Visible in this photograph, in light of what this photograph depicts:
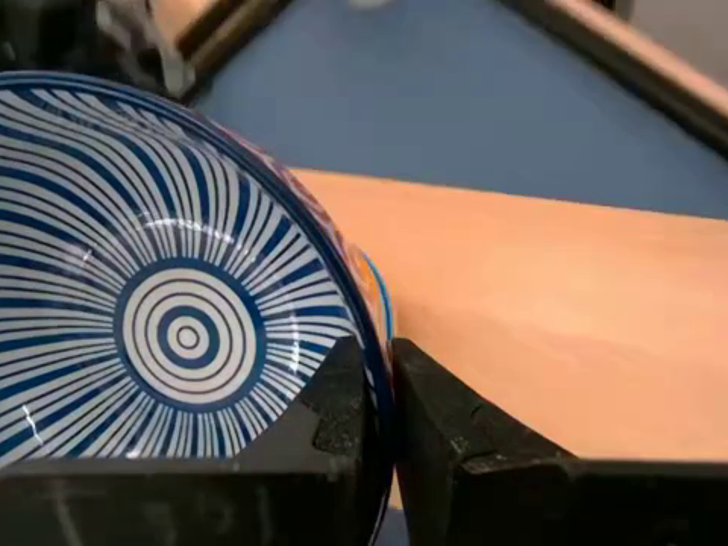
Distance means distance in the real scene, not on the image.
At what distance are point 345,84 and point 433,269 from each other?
0.298 meters

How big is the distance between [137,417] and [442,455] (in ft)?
0.365

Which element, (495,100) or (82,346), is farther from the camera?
(495,100)

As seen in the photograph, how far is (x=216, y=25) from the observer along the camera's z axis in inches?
24.04

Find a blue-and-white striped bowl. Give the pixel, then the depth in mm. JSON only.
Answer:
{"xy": [82, 304], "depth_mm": 136}

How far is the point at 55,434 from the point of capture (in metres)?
0.135

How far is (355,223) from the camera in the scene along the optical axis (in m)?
0.342

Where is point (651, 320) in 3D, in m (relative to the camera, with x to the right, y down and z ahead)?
(0.156, 0.026, 0.278)

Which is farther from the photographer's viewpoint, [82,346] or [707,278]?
[707,278]

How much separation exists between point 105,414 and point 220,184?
0.078 m

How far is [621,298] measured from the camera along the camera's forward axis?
0.285 metres

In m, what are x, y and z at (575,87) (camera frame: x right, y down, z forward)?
(0.185, -0.163, 0.444)

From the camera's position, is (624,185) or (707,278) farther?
(624,185)

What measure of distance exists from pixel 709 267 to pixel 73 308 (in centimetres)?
30.3

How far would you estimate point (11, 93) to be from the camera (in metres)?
0.102

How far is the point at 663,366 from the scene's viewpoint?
27.1cm

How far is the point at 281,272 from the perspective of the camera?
4.94 inches

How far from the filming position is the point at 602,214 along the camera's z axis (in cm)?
29.8
